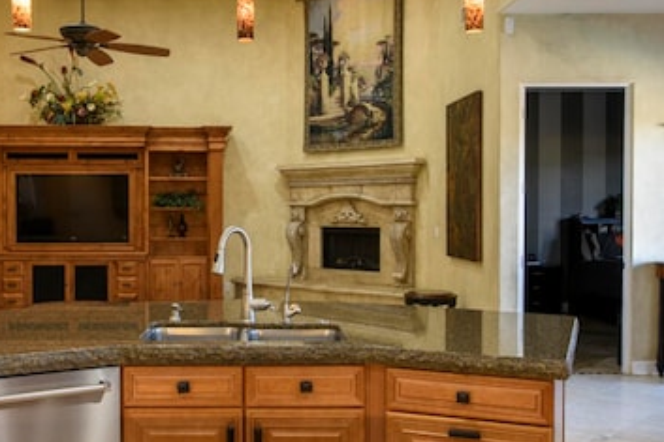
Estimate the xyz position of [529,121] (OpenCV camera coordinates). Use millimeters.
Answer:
(2258, -1152, 8658)

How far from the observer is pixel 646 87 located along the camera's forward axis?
6107 mm

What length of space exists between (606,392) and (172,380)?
4188 millimetres

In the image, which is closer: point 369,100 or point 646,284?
point 646,284

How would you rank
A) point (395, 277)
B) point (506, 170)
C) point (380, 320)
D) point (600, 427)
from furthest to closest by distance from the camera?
point (395, 277), point (506, 170), point (600, 427), point (380, 320)

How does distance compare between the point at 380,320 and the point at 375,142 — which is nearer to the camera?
the point at 380,320

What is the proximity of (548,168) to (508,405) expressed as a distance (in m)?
6.95

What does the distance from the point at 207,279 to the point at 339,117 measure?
93.2 inches

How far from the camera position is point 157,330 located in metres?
2.64

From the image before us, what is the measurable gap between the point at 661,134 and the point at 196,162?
16.0 feet

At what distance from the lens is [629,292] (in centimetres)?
611

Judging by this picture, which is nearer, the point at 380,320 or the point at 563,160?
the point at 380,320

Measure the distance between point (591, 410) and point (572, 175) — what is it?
4381 mm

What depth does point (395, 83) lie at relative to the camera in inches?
299

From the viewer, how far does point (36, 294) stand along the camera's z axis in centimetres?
786

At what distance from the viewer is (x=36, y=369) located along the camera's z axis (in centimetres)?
210

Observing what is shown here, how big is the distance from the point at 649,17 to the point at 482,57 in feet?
4.29

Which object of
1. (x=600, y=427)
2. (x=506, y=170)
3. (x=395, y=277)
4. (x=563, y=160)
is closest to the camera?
(x=600, y=427)

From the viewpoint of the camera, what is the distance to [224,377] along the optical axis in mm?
2301

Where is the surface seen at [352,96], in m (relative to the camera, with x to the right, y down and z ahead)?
(0.21, -1.36, 7.97)

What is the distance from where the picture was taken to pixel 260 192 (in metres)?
8.51

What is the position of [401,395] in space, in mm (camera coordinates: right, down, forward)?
(218, 563, 2328)

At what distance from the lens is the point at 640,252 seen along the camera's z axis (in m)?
6.13
